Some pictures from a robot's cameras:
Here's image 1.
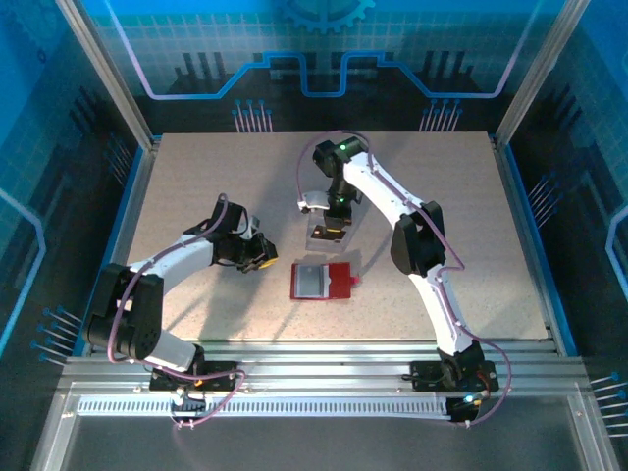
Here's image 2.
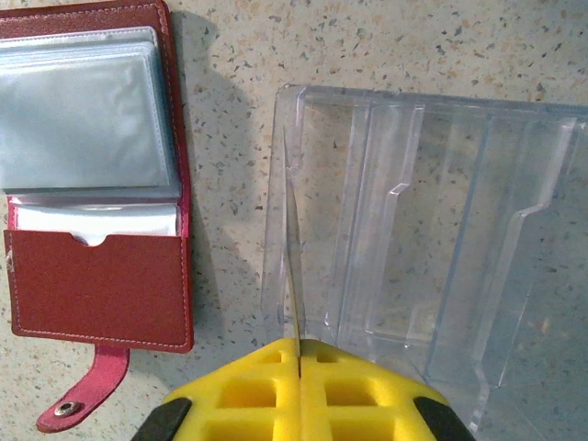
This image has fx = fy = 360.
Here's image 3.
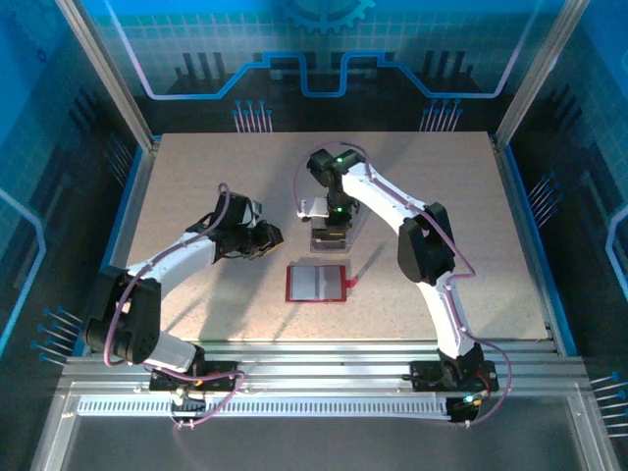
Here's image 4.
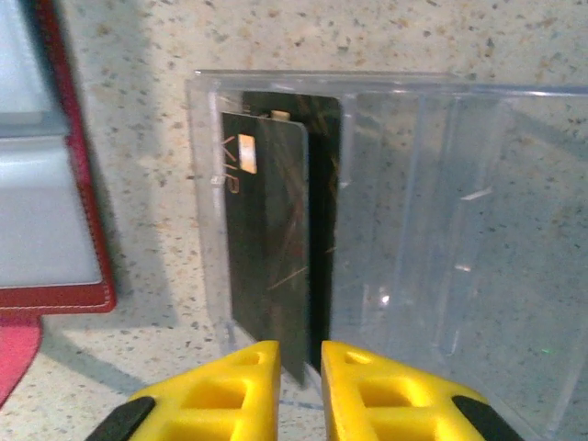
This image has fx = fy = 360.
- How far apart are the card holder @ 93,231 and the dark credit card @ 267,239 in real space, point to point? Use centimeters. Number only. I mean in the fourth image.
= 7.9
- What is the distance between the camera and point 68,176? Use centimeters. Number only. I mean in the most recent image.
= 13.3
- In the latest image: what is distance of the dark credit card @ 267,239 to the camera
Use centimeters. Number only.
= 11.2
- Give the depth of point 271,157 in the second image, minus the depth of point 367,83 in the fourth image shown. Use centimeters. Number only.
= 2.7
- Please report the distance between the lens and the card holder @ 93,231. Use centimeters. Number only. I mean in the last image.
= 14.3
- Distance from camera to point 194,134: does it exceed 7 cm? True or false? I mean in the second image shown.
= True
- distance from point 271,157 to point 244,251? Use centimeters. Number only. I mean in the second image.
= 4.7
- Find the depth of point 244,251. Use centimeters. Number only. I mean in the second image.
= 17.2
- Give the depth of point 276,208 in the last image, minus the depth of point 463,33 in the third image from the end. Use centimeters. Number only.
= -2.5
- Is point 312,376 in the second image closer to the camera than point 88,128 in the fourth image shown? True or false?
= True
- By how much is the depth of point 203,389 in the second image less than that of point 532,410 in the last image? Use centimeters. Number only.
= 12.5
